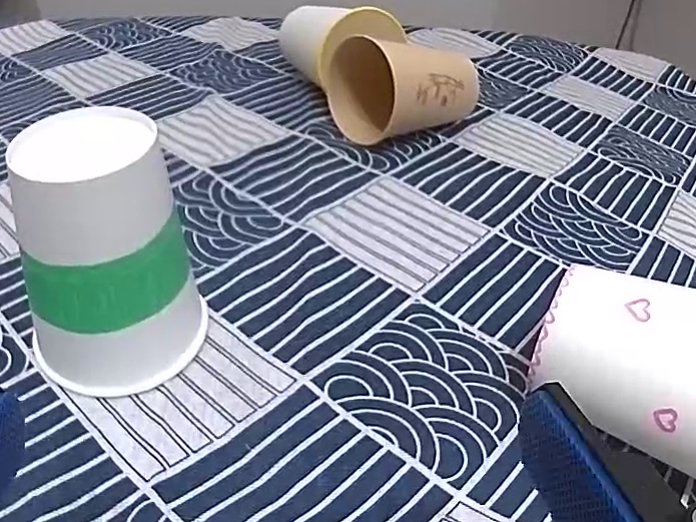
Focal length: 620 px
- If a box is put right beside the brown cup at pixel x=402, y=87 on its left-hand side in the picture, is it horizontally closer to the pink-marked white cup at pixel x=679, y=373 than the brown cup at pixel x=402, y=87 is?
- no
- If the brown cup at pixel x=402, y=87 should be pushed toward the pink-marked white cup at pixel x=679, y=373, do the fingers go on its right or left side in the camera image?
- left
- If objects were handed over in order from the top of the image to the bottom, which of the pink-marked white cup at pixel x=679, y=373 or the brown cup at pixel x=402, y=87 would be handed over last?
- the pink-marked white cup
